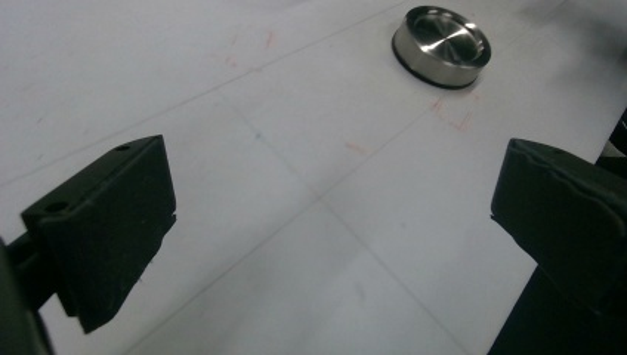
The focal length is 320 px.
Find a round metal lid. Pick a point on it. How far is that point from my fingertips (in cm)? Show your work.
Where the fingertips would meet: at (327, 163), depth ≈ 10.8 cm
Round metal lid: at (442, 46), depth ≈ 23.7 cm
Ahead = object depth - fingertip depth = 23.7 - 10.8 = 12.9 cm
Right of the fingertips ≈ 9.1 cm
Down from the fingertips ≈ -9.3 cm
Total distance = sqrt(ahead^2 + right^2 + down^2) = sqrt(12.9^2 + 9.1^2 + (-9.3)^2) = 18.3 cm
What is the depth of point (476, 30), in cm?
25.3
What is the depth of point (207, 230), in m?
0.15
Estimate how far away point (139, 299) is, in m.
0.13
